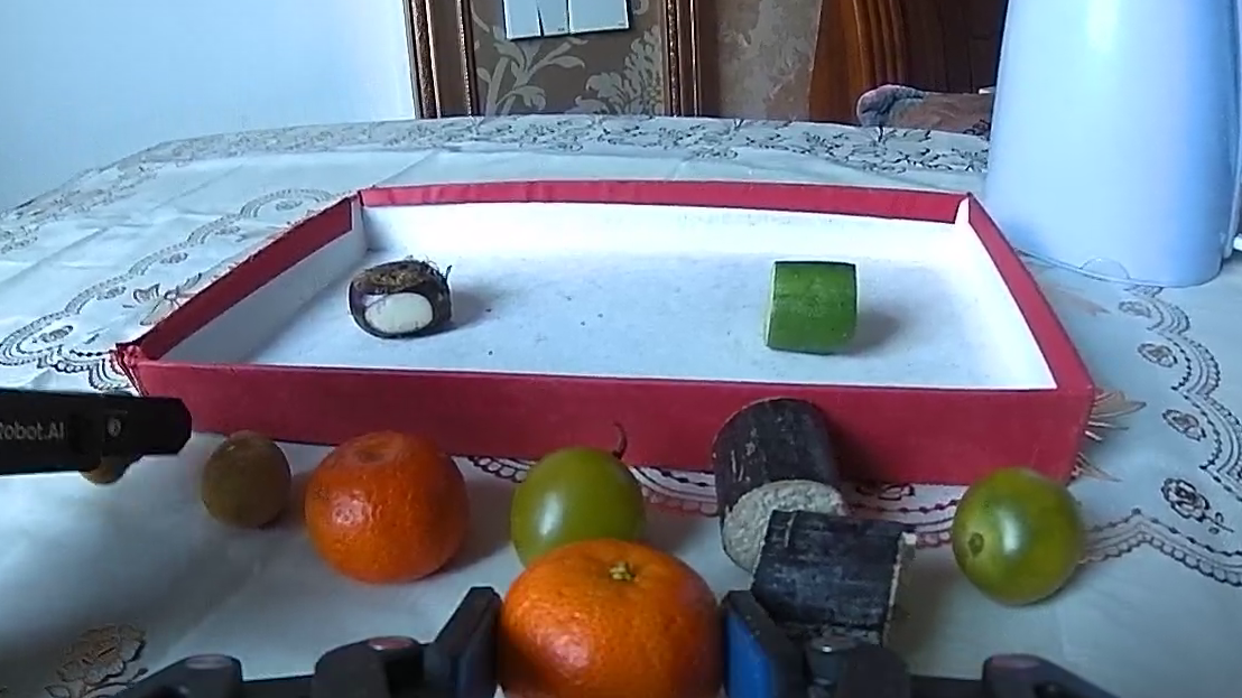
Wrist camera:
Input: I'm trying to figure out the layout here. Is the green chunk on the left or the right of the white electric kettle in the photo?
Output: left
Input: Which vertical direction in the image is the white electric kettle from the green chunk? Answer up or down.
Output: up
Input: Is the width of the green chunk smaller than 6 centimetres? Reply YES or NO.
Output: YES
